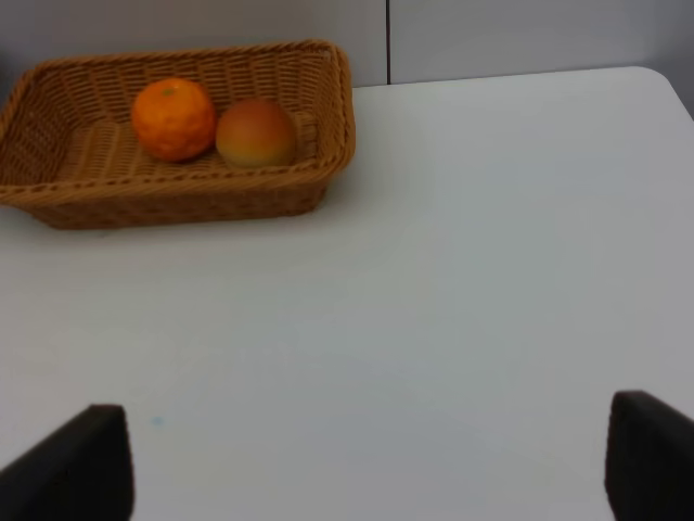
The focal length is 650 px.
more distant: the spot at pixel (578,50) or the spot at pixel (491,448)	The spot at pixel (578,50)
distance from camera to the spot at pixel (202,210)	21.0 in
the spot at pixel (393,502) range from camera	15.1 in
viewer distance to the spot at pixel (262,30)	24.8 in
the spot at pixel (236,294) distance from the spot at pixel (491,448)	8.6 in
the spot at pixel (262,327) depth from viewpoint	18.8 in
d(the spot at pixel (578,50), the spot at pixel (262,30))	12.3 in
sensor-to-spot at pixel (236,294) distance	19.7 in
